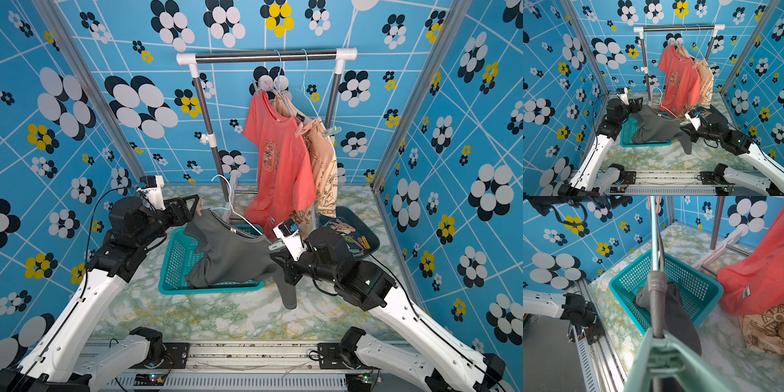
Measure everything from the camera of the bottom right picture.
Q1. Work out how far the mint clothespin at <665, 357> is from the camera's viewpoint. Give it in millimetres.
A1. approximately 61 millimetres

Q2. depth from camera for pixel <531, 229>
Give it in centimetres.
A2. approximately 45.9 centimetres

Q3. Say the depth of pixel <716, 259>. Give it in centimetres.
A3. approximately 51.8 centimetres

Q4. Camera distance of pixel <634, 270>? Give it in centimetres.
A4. approximately 48.6 centimetres

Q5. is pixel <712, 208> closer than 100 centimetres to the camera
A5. yep

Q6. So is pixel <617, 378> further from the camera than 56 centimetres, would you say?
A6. nope

